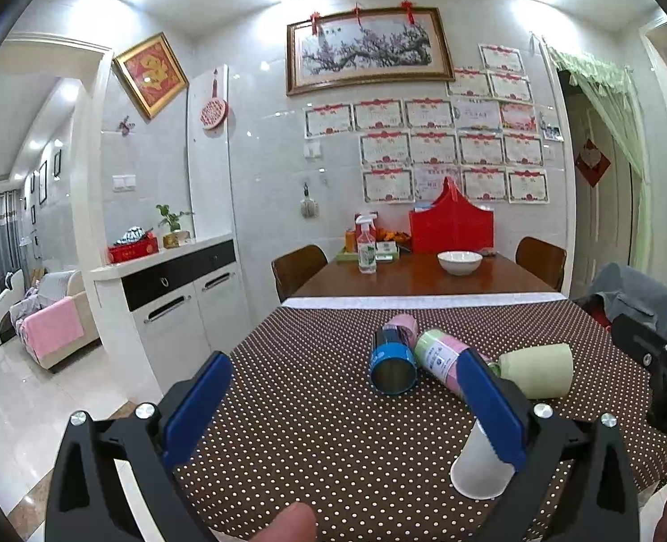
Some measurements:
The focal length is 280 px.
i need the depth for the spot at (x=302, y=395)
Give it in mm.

391mm

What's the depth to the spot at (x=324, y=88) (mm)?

1350mm

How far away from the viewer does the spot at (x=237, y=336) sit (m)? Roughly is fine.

1.68m

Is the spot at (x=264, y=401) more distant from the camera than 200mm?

yes

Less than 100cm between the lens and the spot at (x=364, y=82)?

no

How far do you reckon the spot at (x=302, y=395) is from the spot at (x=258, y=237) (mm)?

1425mm

